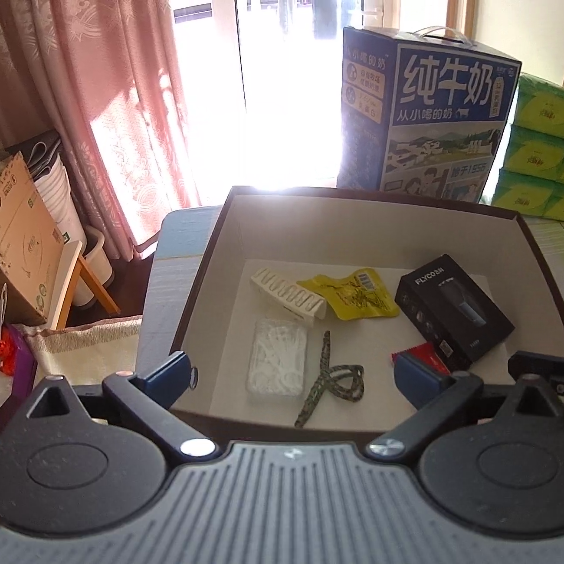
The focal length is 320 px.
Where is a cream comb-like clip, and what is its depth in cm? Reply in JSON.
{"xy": [287, 300], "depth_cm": 32.9}
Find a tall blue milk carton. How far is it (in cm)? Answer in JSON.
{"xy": [430, 117], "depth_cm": 29.4}
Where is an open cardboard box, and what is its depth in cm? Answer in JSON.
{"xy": [231, 226], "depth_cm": 34.2}
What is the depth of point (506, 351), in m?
0.319
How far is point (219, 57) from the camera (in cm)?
110.4
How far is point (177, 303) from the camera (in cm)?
38.1
